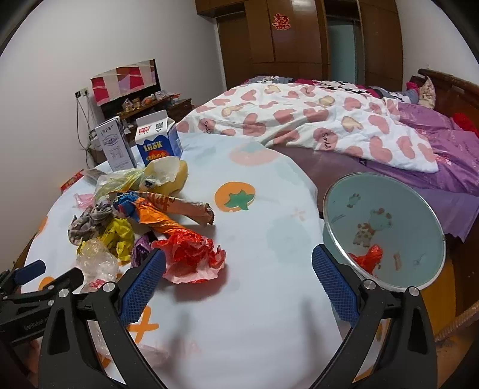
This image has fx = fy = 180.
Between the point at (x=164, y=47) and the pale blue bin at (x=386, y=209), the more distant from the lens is the point at (x=164, y=47).
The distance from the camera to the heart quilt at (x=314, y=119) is 68.1 cm.
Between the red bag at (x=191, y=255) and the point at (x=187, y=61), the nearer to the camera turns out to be the red bag at (x=191, y=255).
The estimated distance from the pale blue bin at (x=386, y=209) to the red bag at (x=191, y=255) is 35.7 cm.
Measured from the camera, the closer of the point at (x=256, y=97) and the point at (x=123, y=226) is the point at (x=123, y=226).
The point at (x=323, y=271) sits 9.2 cm from the camera.
